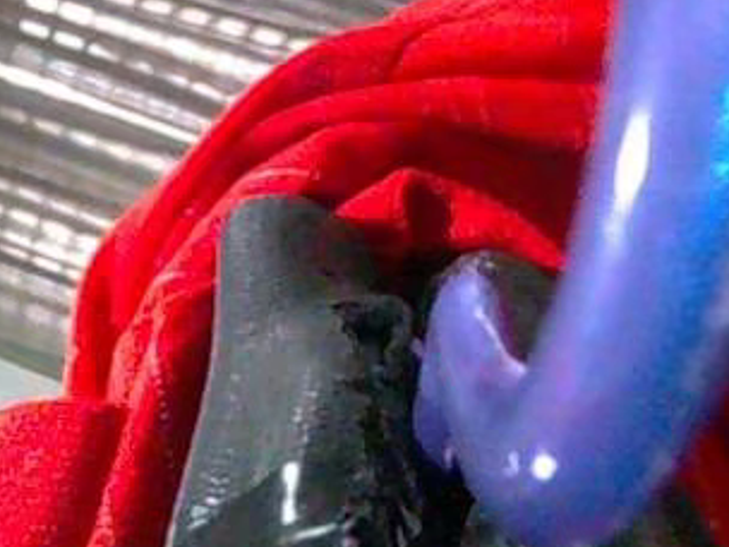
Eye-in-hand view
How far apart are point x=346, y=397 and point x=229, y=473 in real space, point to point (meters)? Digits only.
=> 0.009
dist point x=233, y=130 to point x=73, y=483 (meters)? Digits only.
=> 0.048
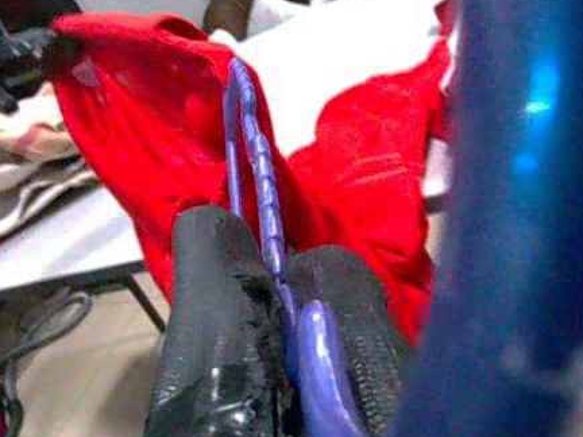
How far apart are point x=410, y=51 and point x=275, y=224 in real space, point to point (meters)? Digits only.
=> 0.504
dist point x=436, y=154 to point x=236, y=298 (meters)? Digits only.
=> 0.371
